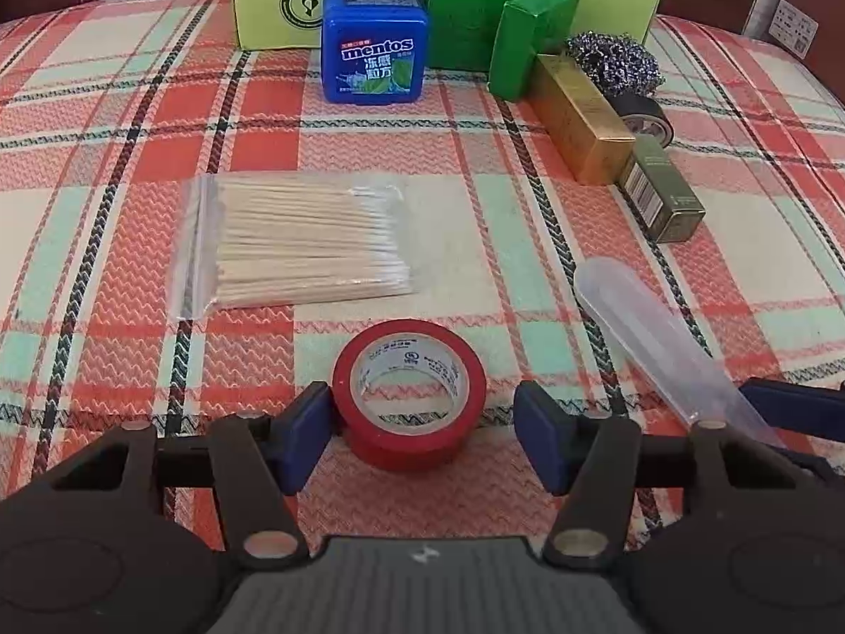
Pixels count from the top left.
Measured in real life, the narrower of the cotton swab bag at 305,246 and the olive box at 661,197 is the olive box.
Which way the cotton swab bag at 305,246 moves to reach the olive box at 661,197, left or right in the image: right.
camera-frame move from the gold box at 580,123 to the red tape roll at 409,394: 3.3 inches to the left, 4.4 inches down and 3.2 inches back
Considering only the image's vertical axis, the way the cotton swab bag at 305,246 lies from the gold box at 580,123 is down.
